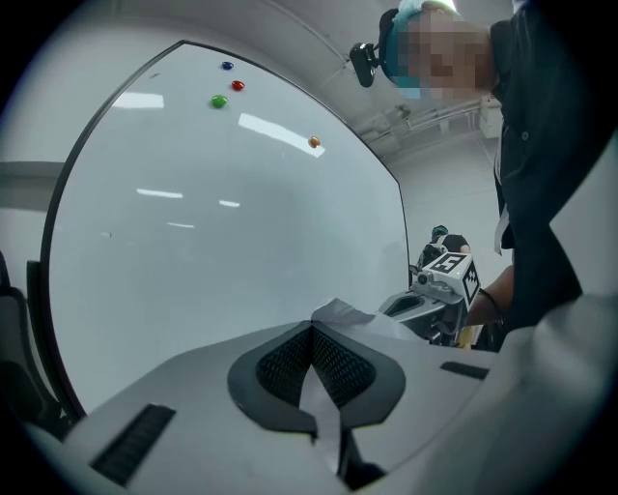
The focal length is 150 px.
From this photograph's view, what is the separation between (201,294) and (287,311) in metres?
0.137

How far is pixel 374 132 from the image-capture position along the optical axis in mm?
1704

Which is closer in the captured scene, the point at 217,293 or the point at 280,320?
the point at 217,293

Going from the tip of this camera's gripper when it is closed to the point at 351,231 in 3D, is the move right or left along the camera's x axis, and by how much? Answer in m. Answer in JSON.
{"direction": "right", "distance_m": 0.110}

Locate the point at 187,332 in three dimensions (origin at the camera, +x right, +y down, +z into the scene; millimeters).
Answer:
(-155, 109, 139)

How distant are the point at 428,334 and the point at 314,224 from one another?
10.47 inches

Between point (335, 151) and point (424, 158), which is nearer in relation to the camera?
point (335, 151)

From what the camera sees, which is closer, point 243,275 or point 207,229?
point 207,229

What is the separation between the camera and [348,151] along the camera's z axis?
446 millimetres

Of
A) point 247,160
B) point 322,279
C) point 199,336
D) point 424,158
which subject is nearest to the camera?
point 199,336

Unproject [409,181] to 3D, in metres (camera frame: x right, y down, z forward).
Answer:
(1.666, -1.092, 2.003)

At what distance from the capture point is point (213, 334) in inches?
6.30

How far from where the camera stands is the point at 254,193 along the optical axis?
0.728 ft

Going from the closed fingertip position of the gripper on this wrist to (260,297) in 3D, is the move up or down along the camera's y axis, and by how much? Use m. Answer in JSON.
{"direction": "down", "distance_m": 0.023}

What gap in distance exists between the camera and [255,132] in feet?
0.753

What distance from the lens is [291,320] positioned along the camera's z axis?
239mm

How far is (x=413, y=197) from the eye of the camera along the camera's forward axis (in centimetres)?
196.8

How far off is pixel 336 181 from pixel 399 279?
0.565 meters

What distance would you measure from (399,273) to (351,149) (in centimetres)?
59.7

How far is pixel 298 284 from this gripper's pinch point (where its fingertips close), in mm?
150

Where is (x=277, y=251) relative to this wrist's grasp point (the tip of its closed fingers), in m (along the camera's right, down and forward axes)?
(-0.060, -0.046, 0.128)

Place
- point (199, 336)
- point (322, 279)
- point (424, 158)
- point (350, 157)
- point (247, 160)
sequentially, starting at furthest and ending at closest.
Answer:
1. point (424, 158)
2. point (350, 157)
3. point (322, 279)
4. point (247, 160)
5. point (199, 336)

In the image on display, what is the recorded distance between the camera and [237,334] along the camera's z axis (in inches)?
7.08

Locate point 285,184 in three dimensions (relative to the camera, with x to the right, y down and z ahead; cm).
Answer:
(-4.5, -12.0, 26.2)

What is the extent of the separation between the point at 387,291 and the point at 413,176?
7.893 feet

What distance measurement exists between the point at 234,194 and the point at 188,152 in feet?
0.324

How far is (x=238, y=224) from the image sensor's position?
0.660 feet
